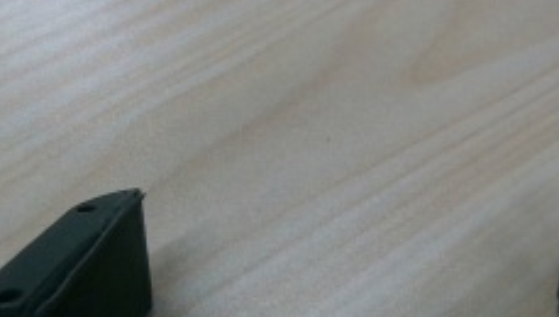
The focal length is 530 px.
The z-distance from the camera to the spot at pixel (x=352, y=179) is 115 mm.
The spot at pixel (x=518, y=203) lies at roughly 110 mm from the camera.
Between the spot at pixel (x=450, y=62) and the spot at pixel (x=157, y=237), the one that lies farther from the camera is the spot at pixel (x=450, y=62).
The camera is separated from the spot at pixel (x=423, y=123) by 122 mm.
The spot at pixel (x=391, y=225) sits 109 mm from the camera.
